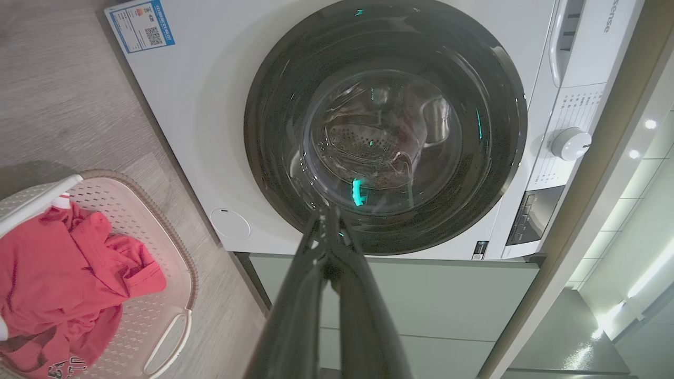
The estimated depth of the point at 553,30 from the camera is 332 millimetres.
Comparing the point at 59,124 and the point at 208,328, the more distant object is the point at 208,328.
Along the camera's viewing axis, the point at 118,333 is 401 millimetres out.
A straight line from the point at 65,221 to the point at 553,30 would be 726 millimetres long.
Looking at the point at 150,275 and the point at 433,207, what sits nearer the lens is the point at 150,275.
